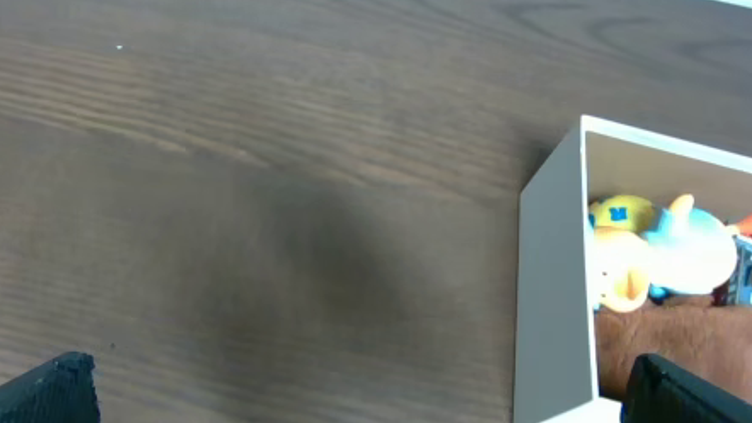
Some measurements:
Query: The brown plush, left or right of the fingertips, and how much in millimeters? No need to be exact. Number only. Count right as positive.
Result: 200
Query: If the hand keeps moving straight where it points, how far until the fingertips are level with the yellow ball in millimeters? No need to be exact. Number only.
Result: 256
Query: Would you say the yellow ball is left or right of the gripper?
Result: right
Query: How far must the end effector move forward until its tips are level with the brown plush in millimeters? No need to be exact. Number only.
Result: 164
